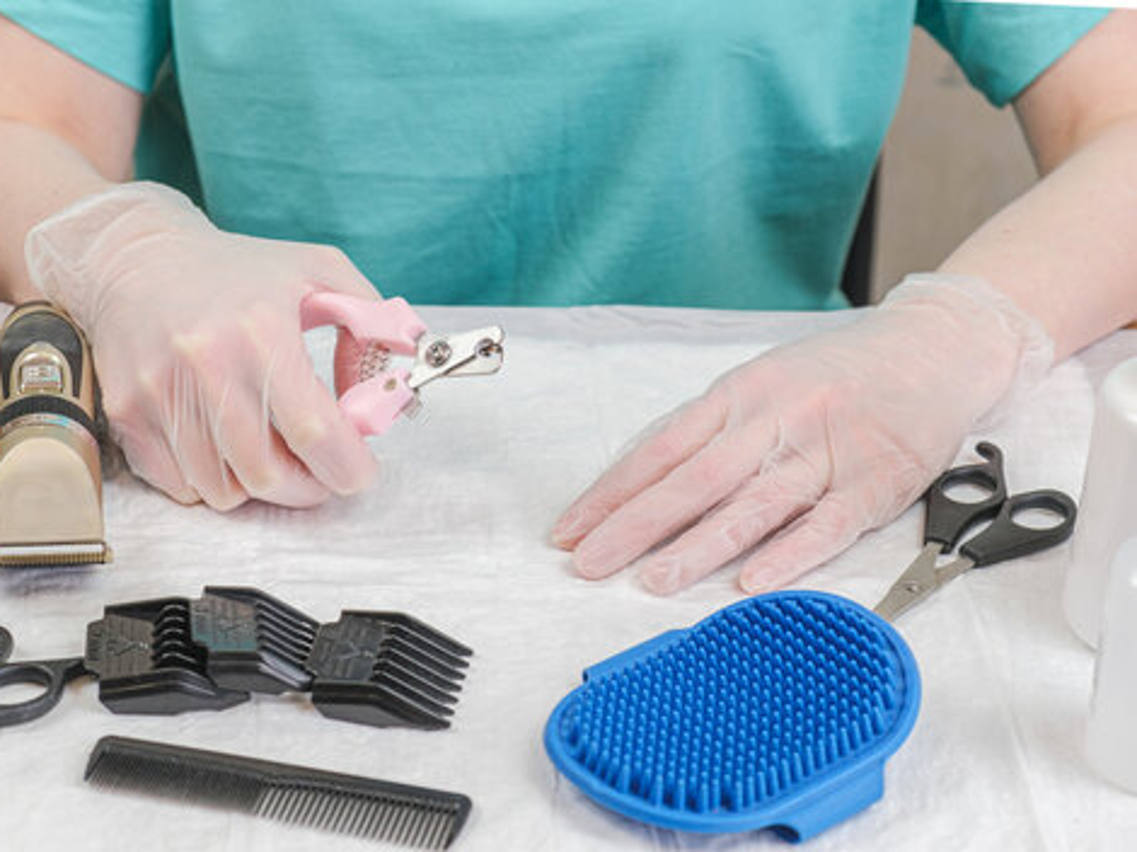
| gripper opening for the blue rubber massage brush | 8.2 cm |
| farther one between the blue rubber massage brush and the scissors with black handle seen at x=966, y=519 | the scissors with black handle |
| longest side of the blue rubber massage brush | 13.0 cm |
| the electric hair clipper seen at x=42, y=446 depth estimate | 92.3 cm |
| the black hair comb seen at x=284, y=790 longest dimension | 13.3 cm |
| the white latex glove seen at x=809, y=439 real width | 8.6 cm |
